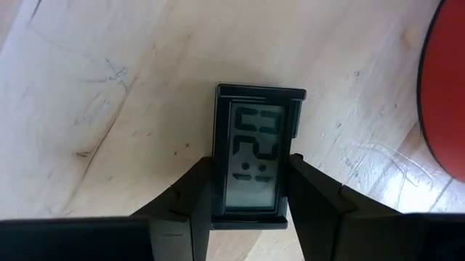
A gripper closing on the small clock at <253, 156> needs an opening of about three centimetres.
Looking through the camera, the small clock at <253, 156> is about ten centimetres away.
